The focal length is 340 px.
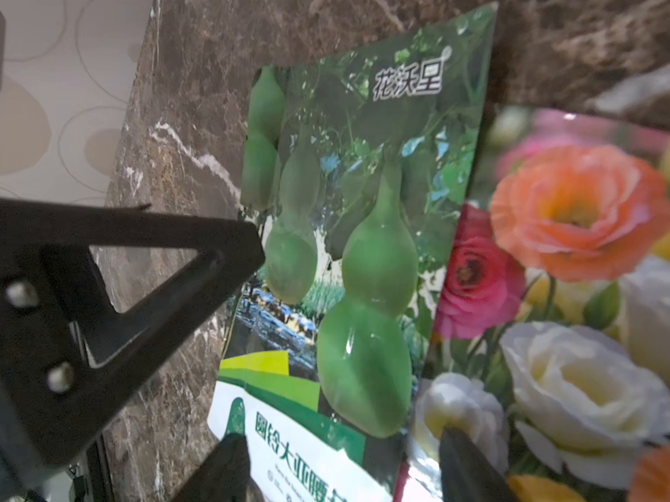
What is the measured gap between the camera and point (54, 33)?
0.319 metres

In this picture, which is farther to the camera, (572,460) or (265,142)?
(265,142)

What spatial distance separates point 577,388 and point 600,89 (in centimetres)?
6.5

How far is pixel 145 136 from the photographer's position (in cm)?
28.3

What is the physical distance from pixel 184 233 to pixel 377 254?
6.2cm

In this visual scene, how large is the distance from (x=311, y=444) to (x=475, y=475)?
72 millimetres

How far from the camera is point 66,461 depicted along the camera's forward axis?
0.268 feet

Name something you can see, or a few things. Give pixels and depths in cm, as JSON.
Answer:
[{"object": "adjoining flower packet", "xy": [593, 297], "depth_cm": 7.6}]

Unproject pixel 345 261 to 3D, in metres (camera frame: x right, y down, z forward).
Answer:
(0.004, 0.004, 0.123)

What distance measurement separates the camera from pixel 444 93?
9.8cm

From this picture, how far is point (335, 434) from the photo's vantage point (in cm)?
12.2

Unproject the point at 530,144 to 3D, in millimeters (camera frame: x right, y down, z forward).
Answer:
(51, -26, 87)

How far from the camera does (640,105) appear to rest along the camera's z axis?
0.073m

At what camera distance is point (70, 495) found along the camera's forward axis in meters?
0.337

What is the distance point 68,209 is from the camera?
0.286 ft

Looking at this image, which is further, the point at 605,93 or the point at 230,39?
the point at 230,39

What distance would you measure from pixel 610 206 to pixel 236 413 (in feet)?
0.548

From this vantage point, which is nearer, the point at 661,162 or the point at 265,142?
the point at 661,162
